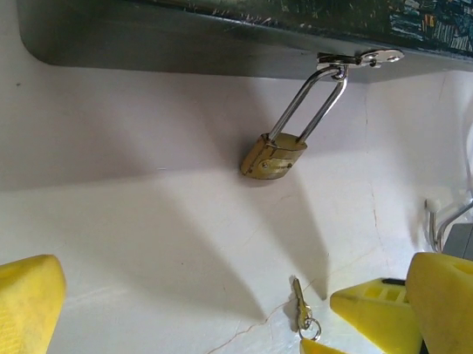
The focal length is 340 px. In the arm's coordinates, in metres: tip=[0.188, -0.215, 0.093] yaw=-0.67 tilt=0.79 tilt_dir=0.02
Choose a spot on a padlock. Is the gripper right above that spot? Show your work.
Padlock: pixel (273, 155)
Spot straight below the gripper: (129, 224)
Offset right in the image ≈ 0.068 m
Offset up in the image ≈ 0.031 m
Image right, in the arm's axes = (cos(yaw), sin(yaw)) = (cos(-0.67), sin(-0.67)) = (0.784, -0.621)
Image up, in the arm's axes = (-sin(yaw), cos(yaw)) = (0.621, 0.784)
Move = offset right × image right + offset up × image up = 0.068 × (0.784, -0.621) + 0.031 × (0.621, 0.784) = (0.073, -0.018) m
Goal = tip + move = (0.188, -0.215) + (0.073, -0.018) = (0.261, -0.233) m
Distance to move = √(0.073² + (-0.018)²) = 0.075 m
Lined up (within 0.02 m)? 0.075 ≥ 0.02, so no
